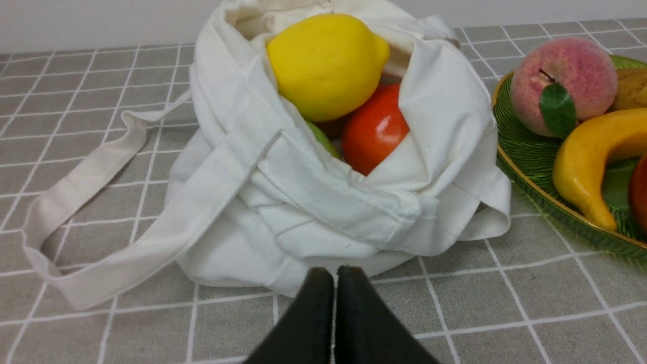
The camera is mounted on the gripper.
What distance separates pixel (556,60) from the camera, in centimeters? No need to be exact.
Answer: 34 cm.
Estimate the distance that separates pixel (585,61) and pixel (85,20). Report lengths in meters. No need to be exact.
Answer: 0.47 m.
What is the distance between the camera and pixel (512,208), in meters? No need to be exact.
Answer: 0.31 m.
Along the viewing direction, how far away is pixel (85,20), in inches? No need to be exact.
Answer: 19 in.
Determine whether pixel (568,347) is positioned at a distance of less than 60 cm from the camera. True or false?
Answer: True.
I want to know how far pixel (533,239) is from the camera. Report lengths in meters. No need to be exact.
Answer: 0.29 m.
